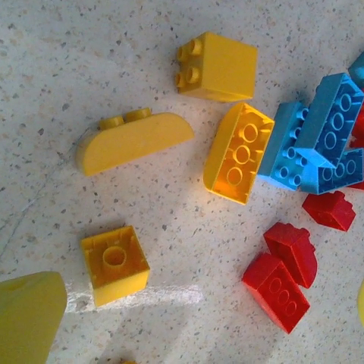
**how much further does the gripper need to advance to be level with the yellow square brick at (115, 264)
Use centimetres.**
About 6.2 cm

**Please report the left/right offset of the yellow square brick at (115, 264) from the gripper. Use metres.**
0.055 m left

